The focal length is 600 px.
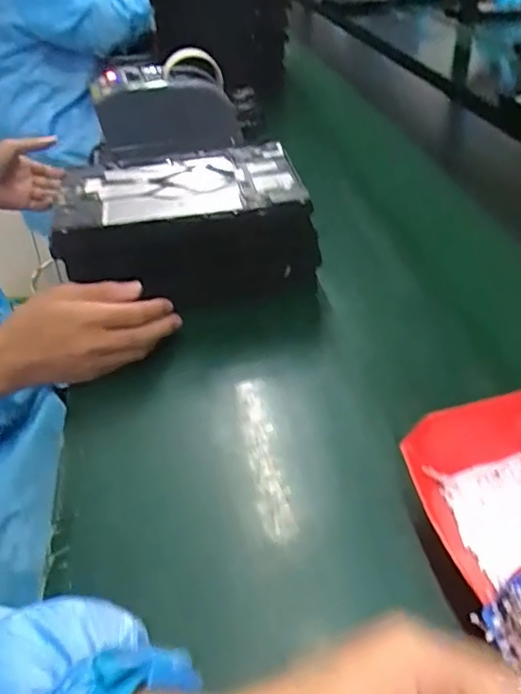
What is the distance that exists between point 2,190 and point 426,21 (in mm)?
2036

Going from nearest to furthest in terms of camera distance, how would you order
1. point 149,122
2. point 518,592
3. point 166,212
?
point 518,592 < point 166,212 < point 149,122

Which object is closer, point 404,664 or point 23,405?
point 404,664

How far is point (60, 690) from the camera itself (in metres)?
0.25

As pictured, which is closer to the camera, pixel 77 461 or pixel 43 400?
pixel 77 461

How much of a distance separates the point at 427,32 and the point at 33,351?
2377mm

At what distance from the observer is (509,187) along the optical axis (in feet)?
5.39

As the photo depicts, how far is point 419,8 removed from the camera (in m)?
2.17

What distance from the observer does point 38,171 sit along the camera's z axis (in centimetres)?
90.6

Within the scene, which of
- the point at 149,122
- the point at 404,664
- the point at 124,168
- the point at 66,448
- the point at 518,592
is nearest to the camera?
the point at 404,664

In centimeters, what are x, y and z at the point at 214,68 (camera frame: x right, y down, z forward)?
(-7.0, -42.1, 88.1)

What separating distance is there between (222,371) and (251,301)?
0.296 feet

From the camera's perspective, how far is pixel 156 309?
544 millimetres

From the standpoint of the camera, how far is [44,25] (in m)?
1.53

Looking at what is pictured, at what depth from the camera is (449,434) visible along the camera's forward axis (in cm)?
41.5

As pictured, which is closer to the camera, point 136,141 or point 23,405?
point 23,405

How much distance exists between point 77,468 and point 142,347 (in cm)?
11.3

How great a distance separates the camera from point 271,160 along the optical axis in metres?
0.64

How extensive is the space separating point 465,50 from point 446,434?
1599mm

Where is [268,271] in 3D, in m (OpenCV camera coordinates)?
(0.008, -0.077, 0.606)

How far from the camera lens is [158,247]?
0.57 meters

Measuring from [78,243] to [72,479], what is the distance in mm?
210

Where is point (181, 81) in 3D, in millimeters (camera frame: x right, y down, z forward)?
(-119, -398, 879)
